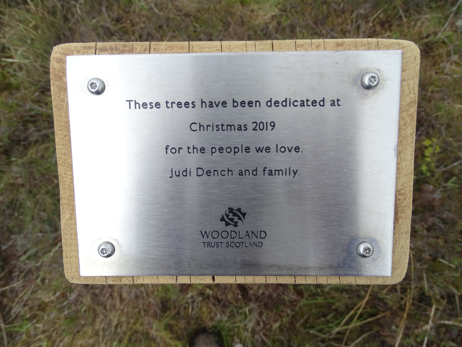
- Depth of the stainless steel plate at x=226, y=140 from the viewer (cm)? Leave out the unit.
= 15.5
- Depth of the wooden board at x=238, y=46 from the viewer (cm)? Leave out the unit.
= 15.7
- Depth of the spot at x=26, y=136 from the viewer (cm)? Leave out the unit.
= 21.6
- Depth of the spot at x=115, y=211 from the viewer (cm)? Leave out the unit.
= 16.0
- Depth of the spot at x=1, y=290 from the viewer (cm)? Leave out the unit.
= 22.0
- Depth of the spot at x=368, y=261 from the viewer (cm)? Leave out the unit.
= 16.1
